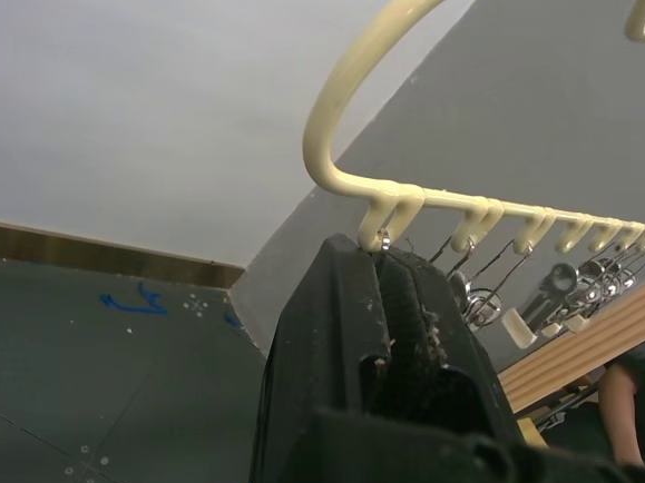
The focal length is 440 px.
Along the viewing direction, how far away is point (351, 74)? Answer: Its depth is about 0.070 m.
Which has the lower depth value, point (632, 395) or point (448, 313)? Answer: That would be point (448, 313).
Tell me the distance from the viewpoint to point (421, 312). Answer: Close to 0.070 m.
Going by depth from the camera, is point (600, 334) the nearer one relative to point (412, 11)? Reply YES or NO. Answer: NO
How far would I have to move to get from point (412, 11) to point (421, 312) in a straight line? Answer: My estimate is 0.047 m.
Is point (412, 18) more distant from the camera than 0.04 m? Reply YES or NO. Answer: YES
